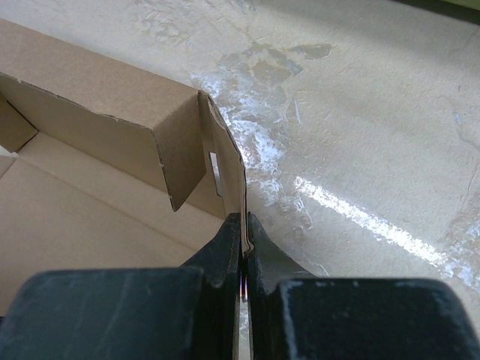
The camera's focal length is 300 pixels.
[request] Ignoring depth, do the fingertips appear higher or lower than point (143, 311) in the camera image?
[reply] higher
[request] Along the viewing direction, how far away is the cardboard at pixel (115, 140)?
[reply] roughly 184 mm
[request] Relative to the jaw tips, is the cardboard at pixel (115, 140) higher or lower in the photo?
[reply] higher
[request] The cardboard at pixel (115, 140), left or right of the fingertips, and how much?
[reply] left 80 mm
